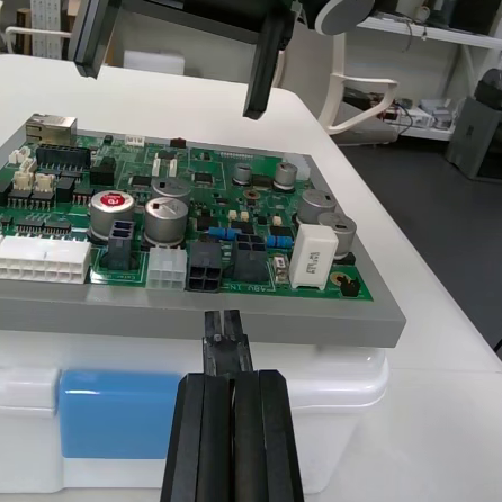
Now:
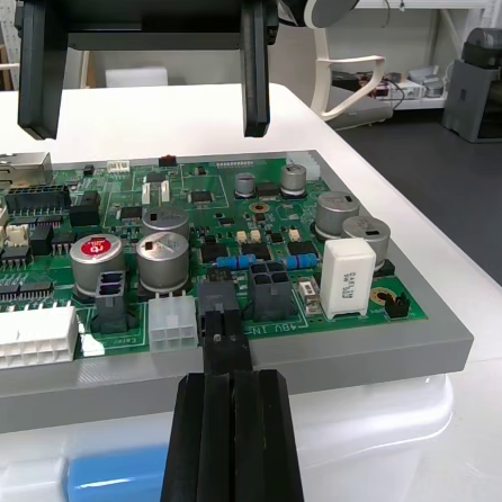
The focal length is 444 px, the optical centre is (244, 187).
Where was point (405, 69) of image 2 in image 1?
[418, 97]
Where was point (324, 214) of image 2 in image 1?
[305, 207]
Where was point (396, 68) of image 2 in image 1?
[409, 94]
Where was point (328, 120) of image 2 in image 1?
[332, 134]
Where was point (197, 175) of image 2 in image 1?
[202, 159]
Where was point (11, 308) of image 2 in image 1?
[39, 236]
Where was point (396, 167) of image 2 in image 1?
[393, 190]
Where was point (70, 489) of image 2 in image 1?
[61, 393]
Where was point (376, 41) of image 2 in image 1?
[394, 64]
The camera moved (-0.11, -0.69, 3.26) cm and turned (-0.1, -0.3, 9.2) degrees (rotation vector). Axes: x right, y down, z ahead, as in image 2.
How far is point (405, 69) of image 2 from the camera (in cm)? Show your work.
Same point in image 1: (418, 97)
Lens distortion: small
Without the rotation = (418, 97) rotated by (0.1, 0.3, -9.2) degrees = (404, 69)
Disparity in x = 404 - 405 = -1 px, too small to triangulate
Depth by eye ≈ 353.7 cm
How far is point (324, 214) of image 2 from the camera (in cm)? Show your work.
Same point in image 1: (305, 207)
Lens distortion: small
Without the rotation = (305, 207) rotated by (0.1, 0.3, -9.2) degrees = (310, 196)
Disparity in y = 196 - 214 = -18 px
Pixels from centre = 196 - 187 = 9 px
Depth = (focal length × move down - pixels from centre × move ahead) / disparity = (444 × (-0.69) - 9 × 3.26) / (-18) = (-306.36 - 29.34) / (-18) = -335.7 / (-18) = 18.6 cm
